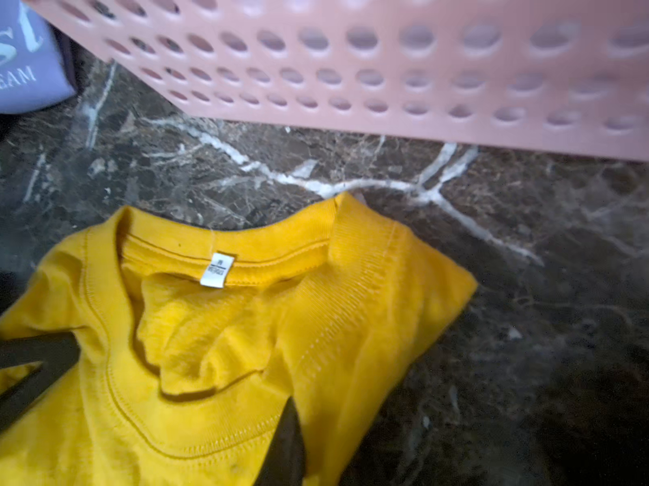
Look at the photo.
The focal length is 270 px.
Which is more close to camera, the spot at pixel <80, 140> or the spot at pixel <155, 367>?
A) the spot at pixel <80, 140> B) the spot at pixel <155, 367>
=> B) the spot at pixel <155, 367>
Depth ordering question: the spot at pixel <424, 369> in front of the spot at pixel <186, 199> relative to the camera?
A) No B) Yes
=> B) Yes
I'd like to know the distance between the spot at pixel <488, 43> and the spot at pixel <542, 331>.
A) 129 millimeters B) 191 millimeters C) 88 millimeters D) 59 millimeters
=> C) 88 millimeters
